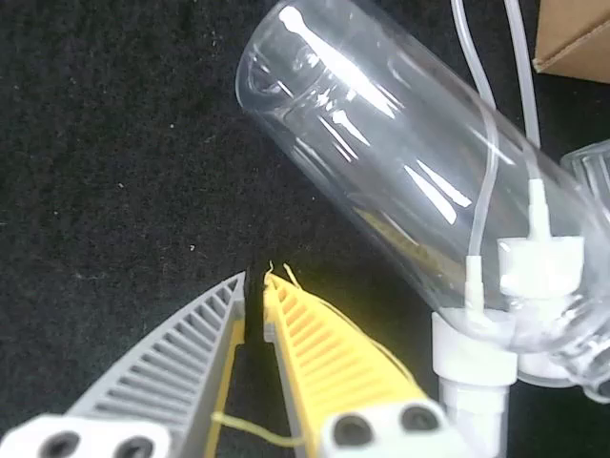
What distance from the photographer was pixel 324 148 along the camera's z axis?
0.456 ft

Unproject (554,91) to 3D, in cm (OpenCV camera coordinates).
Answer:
(9.1, -4.6, 15.2)

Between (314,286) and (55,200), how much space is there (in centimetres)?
9.5

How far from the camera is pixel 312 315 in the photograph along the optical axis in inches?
4.47

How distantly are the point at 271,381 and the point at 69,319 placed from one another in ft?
0.241

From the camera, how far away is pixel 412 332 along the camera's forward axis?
15.3cm

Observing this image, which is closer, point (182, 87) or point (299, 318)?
point (299, 318)

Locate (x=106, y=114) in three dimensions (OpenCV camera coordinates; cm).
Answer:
(-6.6, -3.8, 15.3)

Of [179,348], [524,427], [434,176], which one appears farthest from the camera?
[524,427]

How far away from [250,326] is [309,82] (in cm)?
8.5

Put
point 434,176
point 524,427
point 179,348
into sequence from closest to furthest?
1. point 179,348
2. point 434,176
3. point 524,427

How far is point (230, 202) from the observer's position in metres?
0.153

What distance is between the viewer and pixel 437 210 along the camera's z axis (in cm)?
13.2

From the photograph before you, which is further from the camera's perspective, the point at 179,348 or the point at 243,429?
the point at 243,429

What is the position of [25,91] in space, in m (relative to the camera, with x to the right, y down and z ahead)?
(-0.094, -0.046, 0.153)

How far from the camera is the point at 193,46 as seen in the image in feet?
0.505

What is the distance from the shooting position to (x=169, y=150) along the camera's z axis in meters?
0.153

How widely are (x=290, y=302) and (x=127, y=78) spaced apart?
0.099m

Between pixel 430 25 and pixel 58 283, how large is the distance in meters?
0.158

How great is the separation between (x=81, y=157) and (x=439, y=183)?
12.1 cm

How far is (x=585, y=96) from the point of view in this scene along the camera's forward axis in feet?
0.498

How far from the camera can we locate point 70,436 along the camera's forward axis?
0.235ft

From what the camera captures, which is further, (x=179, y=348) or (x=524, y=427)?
(x=524, y=427)
